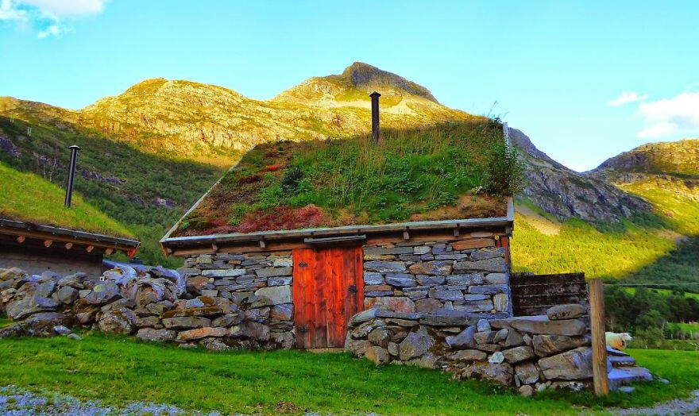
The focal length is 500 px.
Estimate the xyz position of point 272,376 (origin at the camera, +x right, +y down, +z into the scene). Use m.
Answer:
(-1.26, 2.74, 8.09)

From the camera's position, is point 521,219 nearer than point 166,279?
No

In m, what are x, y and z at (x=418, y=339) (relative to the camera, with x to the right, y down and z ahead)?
(1.30, 2.49, 9.42)

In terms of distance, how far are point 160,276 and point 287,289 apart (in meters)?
3.35

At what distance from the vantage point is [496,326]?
872 cm

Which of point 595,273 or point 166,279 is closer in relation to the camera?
point 166,279

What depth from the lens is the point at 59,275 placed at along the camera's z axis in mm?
13891

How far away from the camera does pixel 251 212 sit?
44.4 ft

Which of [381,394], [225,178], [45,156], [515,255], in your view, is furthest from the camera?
[515,255]

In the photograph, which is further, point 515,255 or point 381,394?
point 515,255

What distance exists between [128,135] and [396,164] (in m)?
58.4

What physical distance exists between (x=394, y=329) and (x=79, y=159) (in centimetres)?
4783

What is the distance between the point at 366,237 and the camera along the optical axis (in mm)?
11711

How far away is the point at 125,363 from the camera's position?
7.90 m

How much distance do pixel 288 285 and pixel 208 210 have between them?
3795 mm

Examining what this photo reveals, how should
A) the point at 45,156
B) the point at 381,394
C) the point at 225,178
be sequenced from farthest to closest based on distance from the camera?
the point at 45,156, the point at 225,178, the point at 381,394

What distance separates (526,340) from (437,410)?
2387mm

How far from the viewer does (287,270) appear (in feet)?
39.9

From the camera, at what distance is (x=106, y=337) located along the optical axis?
393 inches

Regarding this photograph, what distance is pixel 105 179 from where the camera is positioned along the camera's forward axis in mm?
45469

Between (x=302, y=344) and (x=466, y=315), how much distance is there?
167 inches

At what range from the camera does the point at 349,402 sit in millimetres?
6945

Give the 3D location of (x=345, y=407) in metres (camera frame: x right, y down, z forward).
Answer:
(-0.05, 2.65, 6.62)
